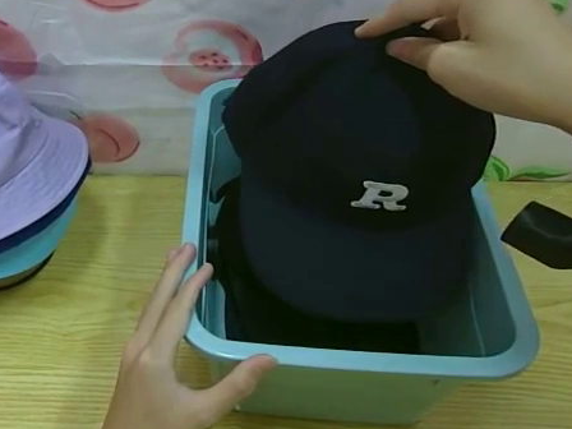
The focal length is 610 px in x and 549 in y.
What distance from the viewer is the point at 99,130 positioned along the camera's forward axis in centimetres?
64.8

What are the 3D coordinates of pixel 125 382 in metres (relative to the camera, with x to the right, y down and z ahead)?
(-0.103, 0.122, 0.396)

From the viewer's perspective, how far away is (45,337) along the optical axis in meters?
0.57

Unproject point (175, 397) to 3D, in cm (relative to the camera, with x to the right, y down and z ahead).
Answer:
(-6.9, 12.6, 38.7)

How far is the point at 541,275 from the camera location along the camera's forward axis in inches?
26.40

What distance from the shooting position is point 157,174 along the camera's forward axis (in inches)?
28.92

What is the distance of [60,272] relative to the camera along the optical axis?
0.63 metres

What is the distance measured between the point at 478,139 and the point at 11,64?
1.375 feet

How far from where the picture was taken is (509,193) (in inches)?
28.69

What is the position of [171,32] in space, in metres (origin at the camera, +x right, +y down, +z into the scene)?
(-0.102, -0.184, 0.540)

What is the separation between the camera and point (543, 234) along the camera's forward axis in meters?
0.33

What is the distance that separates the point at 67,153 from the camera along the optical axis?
20.82 inches

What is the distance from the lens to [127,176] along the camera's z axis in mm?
734
